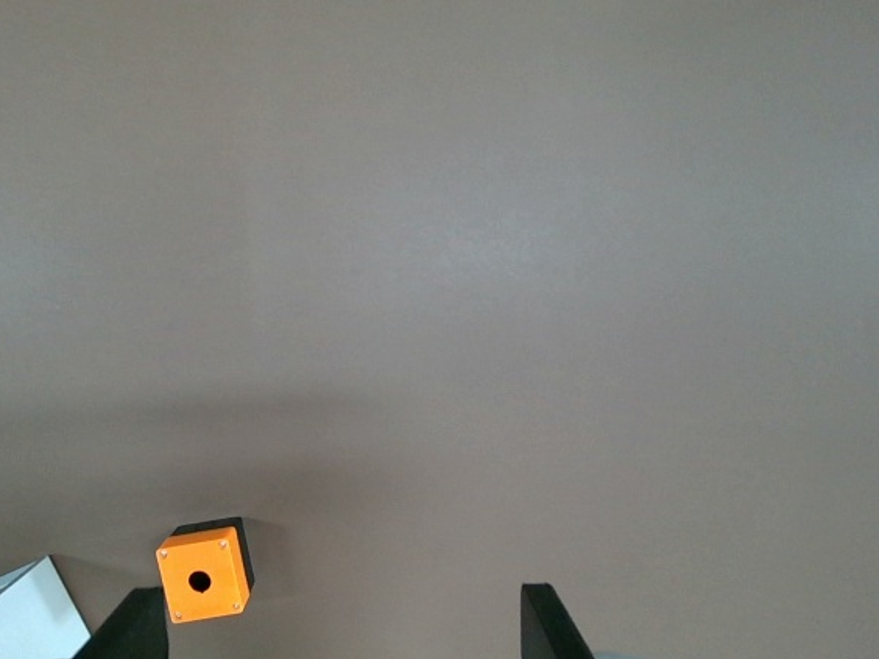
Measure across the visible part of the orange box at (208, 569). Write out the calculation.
Real size ≈ 8.7 cm
Edge pixels: (161, 577), (250, 563)
Apparent size = √((250 - 161)² + (577 - 563)²) = 90 px
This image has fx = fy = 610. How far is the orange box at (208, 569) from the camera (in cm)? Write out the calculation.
Distance = focal length × real size / apparent size = 610 × 8.7 / 90 = 59.0 cm
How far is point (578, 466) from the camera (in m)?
0.640
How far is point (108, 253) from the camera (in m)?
0.608
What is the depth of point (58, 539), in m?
0.645
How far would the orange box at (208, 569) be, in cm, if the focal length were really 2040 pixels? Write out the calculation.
Distance = focal length × real size / apparent size = 2040 × 8.7 / 90 = 197.2 cm
